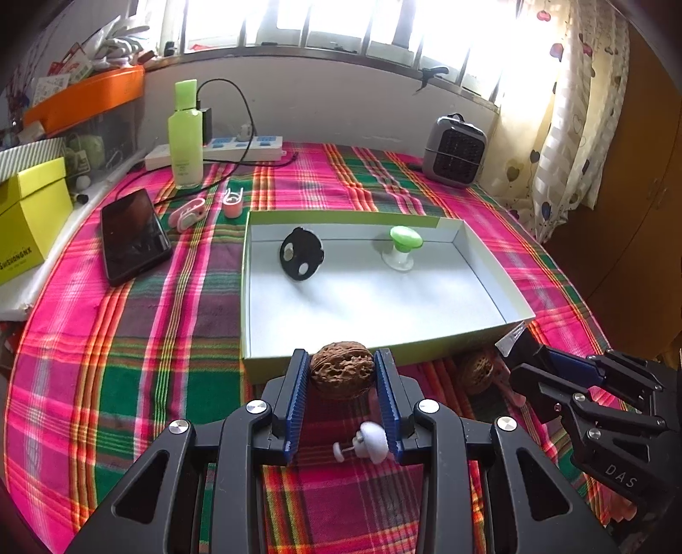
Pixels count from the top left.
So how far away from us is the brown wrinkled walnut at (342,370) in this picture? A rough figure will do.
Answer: 10 cm
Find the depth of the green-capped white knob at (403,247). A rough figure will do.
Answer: 23 cm
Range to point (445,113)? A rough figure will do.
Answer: 54 cm
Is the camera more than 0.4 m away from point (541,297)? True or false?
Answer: false
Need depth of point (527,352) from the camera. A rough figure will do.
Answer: 12 cm
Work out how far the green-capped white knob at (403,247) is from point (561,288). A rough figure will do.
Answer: 29 cm
